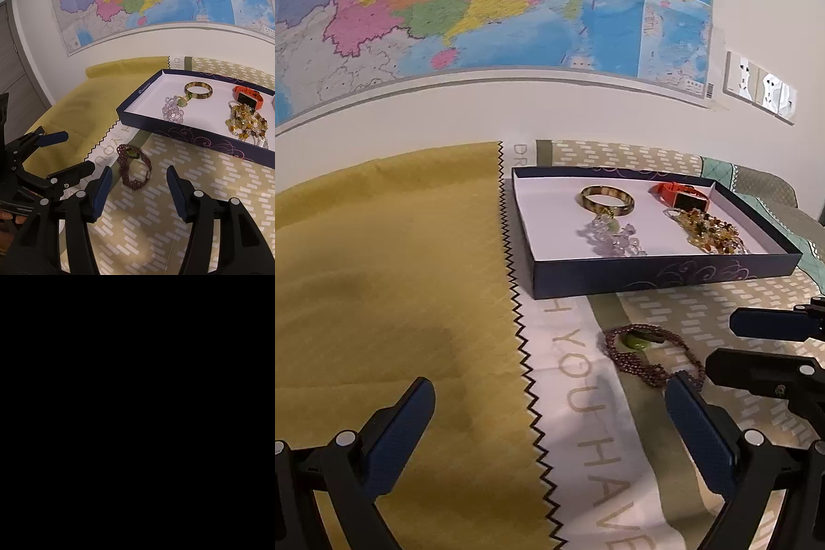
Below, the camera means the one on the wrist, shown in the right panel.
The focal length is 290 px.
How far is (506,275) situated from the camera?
213 mm

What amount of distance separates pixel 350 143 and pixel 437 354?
14.69 inches

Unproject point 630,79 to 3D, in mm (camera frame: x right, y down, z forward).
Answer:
(122, -301, 348)

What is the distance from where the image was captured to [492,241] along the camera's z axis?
24.8 cm

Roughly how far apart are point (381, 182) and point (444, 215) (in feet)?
0.500

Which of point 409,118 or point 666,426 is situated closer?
point 666,426

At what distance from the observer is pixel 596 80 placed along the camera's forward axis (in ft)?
1.127

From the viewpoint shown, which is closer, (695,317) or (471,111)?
(695,317)

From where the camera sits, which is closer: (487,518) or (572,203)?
(487,518)

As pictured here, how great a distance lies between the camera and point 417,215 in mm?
289

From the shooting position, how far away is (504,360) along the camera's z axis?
0.154m

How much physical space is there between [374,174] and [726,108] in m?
0.597

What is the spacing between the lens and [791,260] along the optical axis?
0.223 m

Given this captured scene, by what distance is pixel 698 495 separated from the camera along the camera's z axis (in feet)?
0.305

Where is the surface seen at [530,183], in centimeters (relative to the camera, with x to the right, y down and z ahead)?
(-2.2, -10.8, 32.2)

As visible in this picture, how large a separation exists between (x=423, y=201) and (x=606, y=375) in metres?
0.292

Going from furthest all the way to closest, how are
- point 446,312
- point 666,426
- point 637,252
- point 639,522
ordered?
point 637,252
point 446,312
point 666,426
point 639,522

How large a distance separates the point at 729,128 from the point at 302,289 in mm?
674

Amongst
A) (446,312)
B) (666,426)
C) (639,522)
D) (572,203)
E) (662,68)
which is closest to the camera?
(639,522)

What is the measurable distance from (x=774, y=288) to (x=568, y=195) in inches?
9.78

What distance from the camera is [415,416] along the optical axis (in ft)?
0.282

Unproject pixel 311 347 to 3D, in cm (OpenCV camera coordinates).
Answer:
(-16.8, 4.6, 14.3)

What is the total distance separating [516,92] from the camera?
33.8cm
